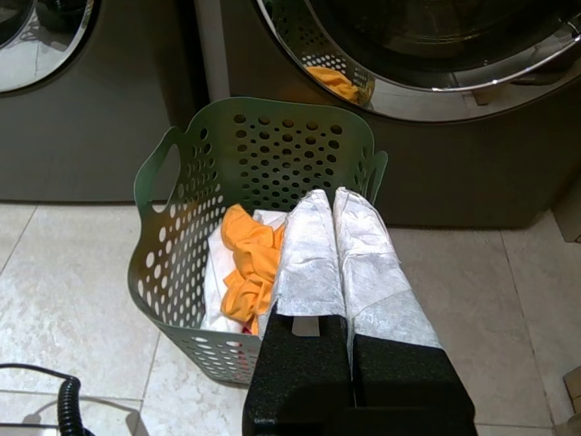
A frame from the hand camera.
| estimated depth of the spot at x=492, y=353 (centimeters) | 74 |
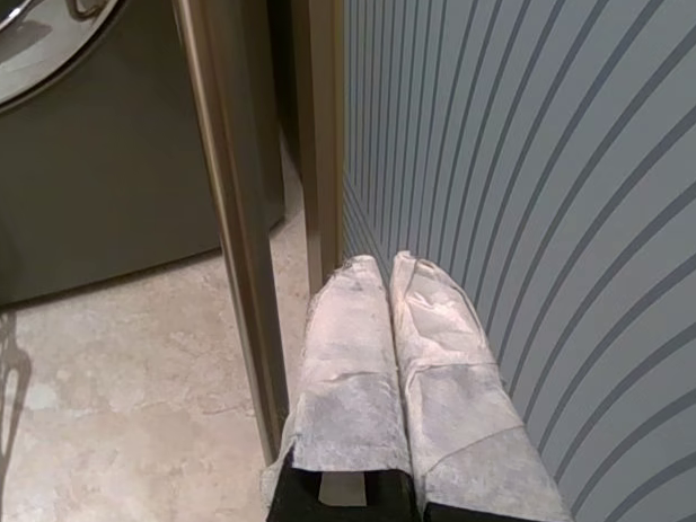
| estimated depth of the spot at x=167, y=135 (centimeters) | 78 |
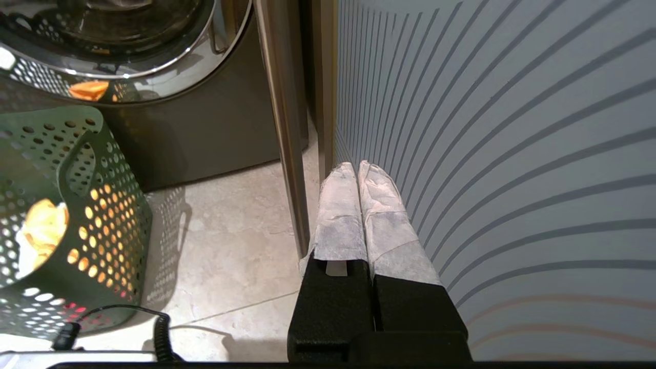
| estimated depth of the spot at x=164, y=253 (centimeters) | 79 |
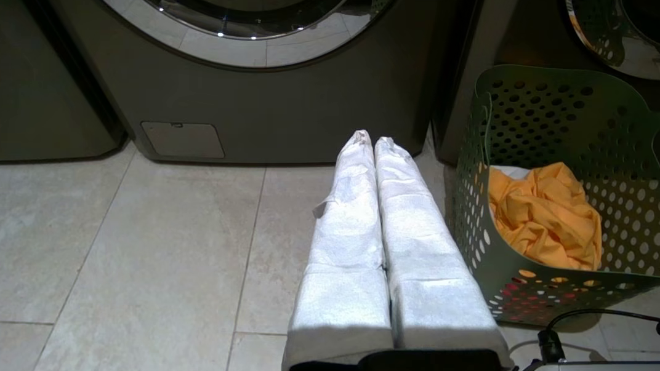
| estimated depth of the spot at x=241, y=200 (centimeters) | 89 |
